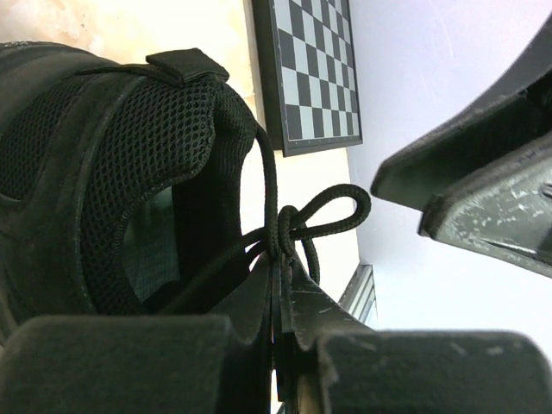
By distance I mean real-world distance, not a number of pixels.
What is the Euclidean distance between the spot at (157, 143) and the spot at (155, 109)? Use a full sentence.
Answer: The spot at (157, 143) and the spot at (155, 109) are 0.9 cm apart.
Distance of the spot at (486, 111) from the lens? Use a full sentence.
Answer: Relative to the camera, the spot at (486, 111) sits at a depth of 12.8 cm.
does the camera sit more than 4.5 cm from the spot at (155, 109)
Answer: Yes
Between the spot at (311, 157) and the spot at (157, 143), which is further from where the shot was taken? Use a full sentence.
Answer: Seen from the camera, of the spot at (157, 143) and the spot at (311, 157) the further one is the spot at (311, 157).
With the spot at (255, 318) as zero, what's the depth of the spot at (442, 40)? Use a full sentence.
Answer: Seen from the camera, the spot at (442, 40) lies further off than the spot at (255, 318) by about 49.2 cm.
